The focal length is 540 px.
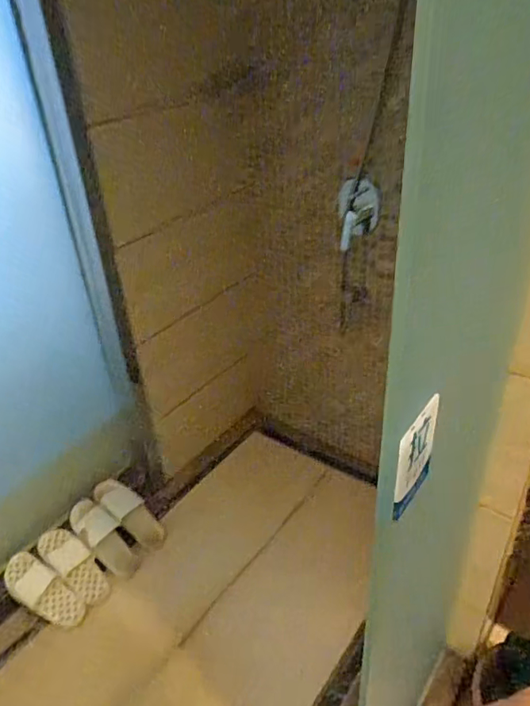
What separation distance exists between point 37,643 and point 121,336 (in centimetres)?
88.2

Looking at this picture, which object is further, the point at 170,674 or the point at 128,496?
the point at 128,496

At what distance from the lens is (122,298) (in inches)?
64.47

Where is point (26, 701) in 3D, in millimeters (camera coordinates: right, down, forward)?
(-581, 849, 1318)

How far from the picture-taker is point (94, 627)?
4.582ft

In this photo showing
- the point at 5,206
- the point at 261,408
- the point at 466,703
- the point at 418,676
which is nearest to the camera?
the point at 466,703

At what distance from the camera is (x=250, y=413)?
178.0cm

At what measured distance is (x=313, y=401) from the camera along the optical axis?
1756mm

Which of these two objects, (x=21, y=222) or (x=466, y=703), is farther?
(x=21, y=222)

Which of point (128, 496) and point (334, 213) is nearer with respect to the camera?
point (334, 213)

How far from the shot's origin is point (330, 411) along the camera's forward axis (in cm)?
176.6

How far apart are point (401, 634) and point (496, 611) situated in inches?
9.00

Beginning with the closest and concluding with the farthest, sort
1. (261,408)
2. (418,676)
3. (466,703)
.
1. (466,703)
2. (418,676)
3. (261,408)

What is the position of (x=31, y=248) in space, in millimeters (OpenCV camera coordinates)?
(-659, -294, 1527)

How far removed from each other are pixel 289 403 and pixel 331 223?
62.9cm

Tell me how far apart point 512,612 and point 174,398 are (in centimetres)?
109.2

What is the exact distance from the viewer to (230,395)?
5.668 ft

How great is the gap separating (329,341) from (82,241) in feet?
2.516

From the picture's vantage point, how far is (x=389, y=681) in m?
1.257

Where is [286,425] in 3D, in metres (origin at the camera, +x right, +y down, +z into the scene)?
(0.071, 0.244, 1.816)

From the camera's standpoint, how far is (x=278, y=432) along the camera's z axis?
1.835 metres

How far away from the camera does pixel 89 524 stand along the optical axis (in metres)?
1.555

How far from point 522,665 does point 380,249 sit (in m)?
1.032
